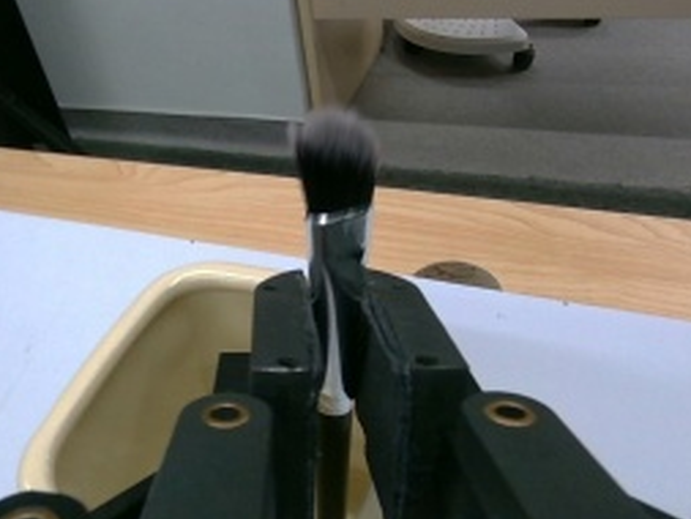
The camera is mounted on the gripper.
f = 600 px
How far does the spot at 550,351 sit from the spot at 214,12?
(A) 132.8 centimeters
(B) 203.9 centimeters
A
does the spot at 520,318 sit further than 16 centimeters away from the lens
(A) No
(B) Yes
B
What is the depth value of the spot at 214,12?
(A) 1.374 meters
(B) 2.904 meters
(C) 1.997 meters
A
